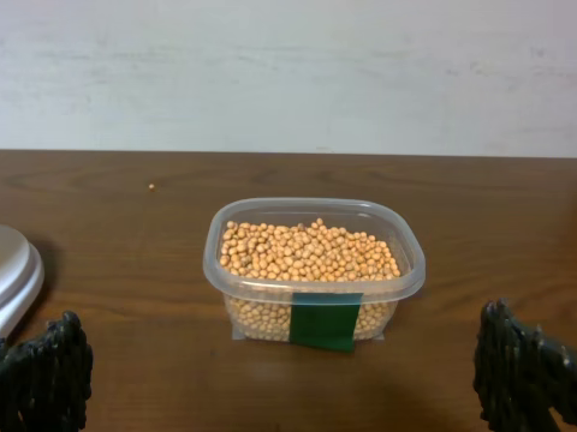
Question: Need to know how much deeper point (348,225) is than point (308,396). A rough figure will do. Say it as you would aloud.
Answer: eight centimetres

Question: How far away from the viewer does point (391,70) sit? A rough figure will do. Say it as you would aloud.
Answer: fifty-six centimetres

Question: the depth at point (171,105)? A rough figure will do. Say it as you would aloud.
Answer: fifty-seven centimetres

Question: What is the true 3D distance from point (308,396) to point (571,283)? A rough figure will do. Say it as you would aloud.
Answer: twenty-nine centimetres

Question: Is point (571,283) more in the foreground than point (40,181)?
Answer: yes

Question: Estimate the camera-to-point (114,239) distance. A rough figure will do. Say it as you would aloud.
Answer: forty centimetres

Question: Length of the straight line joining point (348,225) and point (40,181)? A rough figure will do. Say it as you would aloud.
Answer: forty-two centimetres

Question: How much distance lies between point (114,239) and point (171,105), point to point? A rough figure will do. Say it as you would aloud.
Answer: twenty-five centimetres

